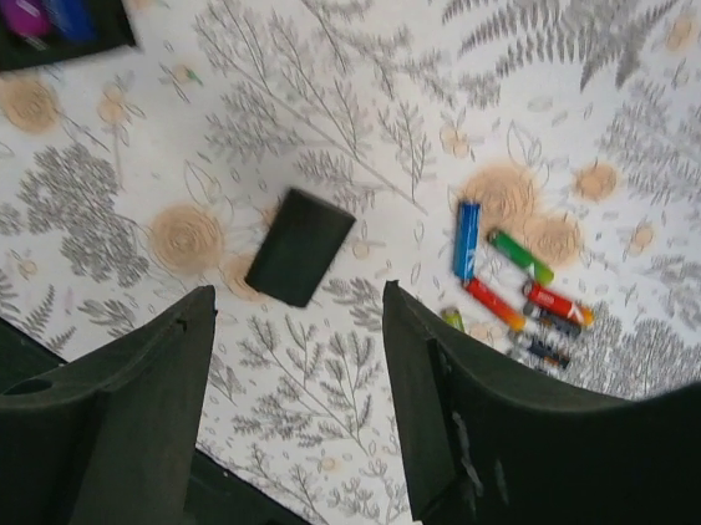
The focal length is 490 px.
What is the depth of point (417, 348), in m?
0.105
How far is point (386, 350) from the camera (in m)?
0.144
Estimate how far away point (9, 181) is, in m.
0.260
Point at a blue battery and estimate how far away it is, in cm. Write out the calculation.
Location: (467, 209)
Opposite edges: (462, 280), (470, 202)
Size in the image = sqrt((470 - 462)^2 + (280 - 202)^2) = 78 px
Physical size: about 4.4 cm
Depth = focal length * physical size / size in the image = 490 * 4.4 / 78 = 27.6 cm
